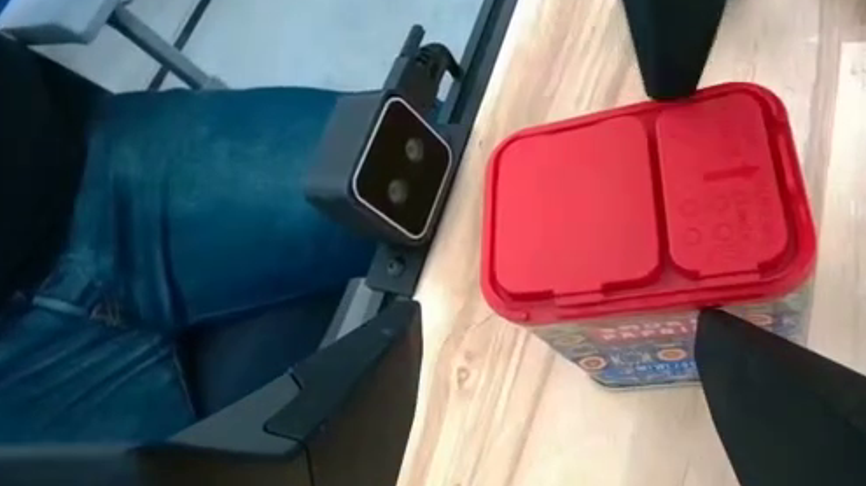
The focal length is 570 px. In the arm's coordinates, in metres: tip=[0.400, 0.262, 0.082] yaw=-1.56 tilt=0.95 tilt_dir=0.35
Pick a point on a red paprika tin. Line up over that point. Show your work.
Red paprika tin: at (649, 226)
Going straight down, the gripper lands at: (579, 343)
Gap right in the picture ≈ 0.019 m
Gap up in the picture ≈ 0.018 m
Picture right, in the arm's axes = (cos(yaw), sin(yaw)) = (cos(-1.56), sin(-1.56)) = (0.011, -1.000)
Picture up, in the arm's axes = (-sin(yaw), cos(yaw)) = (1.000, 0.011)
Move = gap right × picture right + gap up × picture up = 0.019 × (0.011, -1.000) + 0.018 × (1.000, 0.011) = (0.018, -0.019) m
Target = tip + move = (0.400, 0.262) + (0.018, -0.019) = (0.418, 0.243) m
Length of the move = √(0.018² + (-0.019)²) = 0.026 m
Lined up to begin with (within 0.02 m)? 0.026 ≥ 0.02, so no
